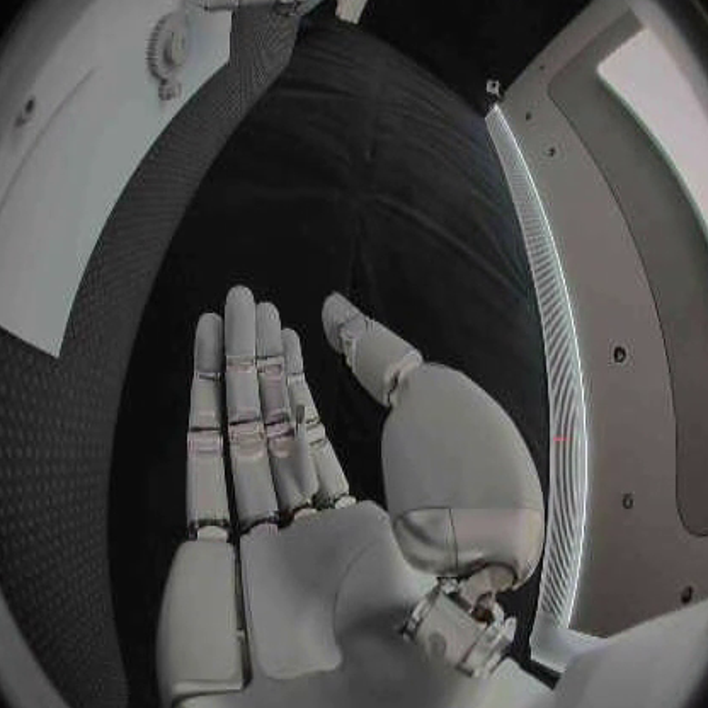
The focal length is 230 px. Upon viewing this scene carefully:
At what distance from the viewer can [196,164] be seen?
267 mm

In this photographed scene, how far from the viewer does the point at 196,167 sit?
0.887ft

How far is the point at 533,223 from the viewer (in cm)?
178.9

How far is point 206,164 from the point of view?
298 mm

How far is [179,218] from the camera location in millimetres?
269
